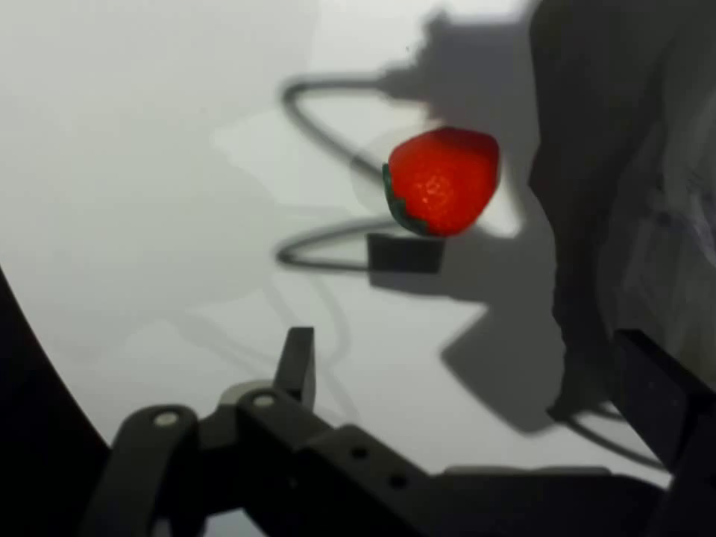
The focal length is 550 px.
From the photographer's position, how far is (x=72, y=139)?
28.3 cm

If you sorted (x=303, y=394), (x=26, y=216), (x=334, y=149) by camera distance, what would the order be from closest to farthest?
(x=303, y=394)
(x=334, y=149)
(x=26, y=216)

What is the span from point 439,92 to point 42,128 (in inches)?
8.00

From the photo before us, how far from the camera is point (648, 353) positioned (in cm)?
13.8

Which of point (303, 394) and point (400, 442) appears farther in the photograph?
point (400, 442)

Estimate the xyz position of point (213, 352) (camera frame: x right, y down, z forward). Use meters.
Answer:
(-0.090, 0.052, 0.339)

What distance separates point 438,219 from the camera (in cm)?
20.4

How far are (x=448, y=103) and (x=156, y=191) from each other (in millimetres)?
157

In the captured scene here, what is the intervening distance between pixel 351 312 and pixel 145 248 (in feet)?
0.398

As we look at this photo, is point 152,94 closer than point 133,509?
No

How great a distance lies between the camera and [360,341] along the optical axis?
315 mm

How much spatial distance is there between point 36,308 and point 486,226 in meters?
0.278

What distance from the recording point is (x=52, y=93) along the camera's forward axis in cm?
27.2

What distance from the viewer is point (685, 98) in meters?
0.216

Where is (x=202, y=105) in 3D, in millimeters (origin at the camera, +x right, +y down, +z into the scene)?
(-74, -77, 260)

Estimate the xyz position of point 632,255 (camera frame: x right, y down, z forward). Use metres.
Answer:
(0.121, -0.006, 0.241)

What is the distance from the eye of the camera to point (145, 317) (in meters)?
0.334

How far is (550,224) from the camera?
256 mm

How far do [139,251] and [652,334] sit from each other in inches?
10.37

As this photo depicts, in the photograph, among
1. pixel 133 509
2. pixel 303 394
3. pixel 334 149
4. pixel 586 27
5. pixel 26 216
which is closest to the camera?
pixel 133 509

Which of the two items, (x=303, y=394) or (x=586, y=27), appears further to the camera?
(x=586, y=27)

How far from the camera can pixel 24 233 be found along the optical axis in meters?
0.316

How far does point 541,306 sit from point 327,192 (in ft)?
0.404
